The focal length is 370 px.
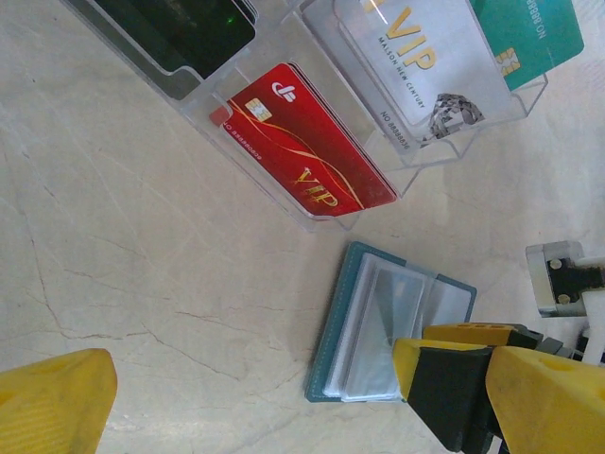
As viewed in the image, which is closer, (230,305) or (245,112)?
(245,112)

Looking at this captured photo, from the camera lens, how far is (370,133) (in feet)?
0.795

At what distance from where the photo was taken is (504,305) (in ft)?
1.210

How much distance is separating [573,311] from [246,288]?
0.575 ft

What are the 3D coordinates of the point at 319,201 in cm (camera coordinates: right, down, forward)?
(1.2, -1.4, 20.5)

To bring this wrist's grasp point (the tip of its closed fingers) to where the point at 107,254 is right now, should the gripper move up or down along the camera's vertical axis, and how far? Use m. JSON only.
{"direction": "up", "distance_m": 0.023}

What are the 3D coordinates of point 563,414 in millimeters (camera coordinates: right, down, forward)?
(49, 35, 68)

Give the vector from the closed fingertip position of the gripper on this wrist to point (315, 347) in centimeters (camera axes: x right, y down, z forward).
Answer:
(1.1, 4.0, 14.2)

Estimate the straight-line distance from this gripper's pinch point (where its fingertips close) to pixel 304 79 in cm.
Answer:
10.9

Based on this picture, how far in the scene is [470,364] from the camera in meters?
0.200

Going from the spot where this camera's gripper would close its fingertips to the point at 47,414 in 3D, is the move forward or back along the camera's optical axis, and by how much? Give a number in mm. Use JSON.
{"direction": "back", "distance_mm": 23}

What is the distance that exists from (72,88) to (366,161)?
0.128 metres

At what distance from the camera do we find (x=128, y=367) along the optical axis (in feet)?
0.564

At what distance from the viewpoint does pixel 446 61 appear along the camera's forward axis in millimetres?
154

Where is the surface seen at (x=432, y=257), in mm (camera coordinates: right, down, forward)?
(108, 23, 295)

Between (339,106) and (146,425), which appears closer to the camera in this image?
(146,425)

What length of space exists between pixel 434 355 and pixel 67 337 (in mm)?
190

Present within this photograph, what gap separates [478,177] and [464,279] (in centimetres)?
9.0

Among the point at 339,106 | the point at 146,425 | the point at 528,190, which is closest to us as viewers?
the point at 146,425

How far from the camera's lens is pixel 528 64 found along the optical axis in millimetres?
164

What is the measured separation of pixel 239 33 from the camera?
137 mm

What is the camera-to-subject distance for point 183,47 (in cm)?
14.6

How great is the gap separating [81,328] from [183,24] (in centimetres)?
13.3

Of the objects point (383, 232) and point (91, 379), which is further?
point (383, 232)

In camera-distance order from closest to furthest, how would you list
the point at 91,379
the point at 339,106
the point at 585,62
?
the point at 91,379 < the point at 339,106 < the point at 585,62

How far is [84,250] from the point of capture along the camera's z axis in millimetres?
157

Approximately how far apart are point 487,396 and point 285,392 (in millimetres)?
114
